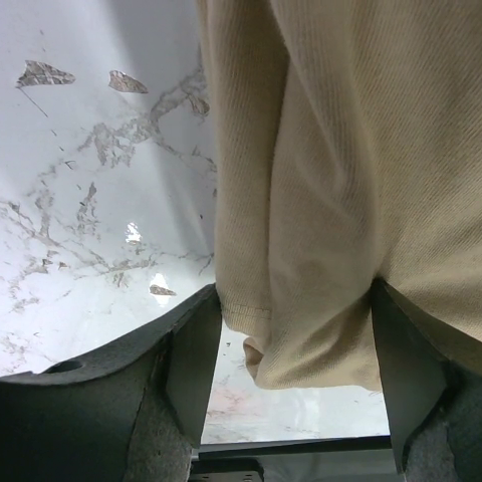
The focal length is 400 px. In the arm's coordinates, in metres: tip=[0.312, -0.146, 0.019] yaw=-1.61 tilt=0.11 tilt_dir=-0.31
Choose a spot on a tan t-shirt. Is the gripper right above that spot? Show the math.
Tan t-shirt: pixel (424, 181)
Going straight down, the gripper lands at: (295, 291)
Error right in the picture ~ 0.038 m
Error up in the picture ~ 0.051 m
Picture right, in the arm's axes = (cos(yaw), sin(yaw)) = (cos(-1.61), sin(-1.61)) = (-0.039, -0.999)
Picture up, in the arm's axes = (-sin(yaw), cos(yaw)) = (0.999, -0.039)
Move = error right * picture right + error up * picture up = 0.038 * (-0.039, -0.999) + 0.051 * (0.999, -0.039) = (0.049, -0.040) m
Target = tip + move = (0.312, -0.146) + (0.049, -0.040) = (0.361, -0.186) m
Length of the move = sqrt(0.049**2 + (-0.040)**2) = 0.063 m
Lined up (within 0.02 m)? 0.063 >= 0.02, so no
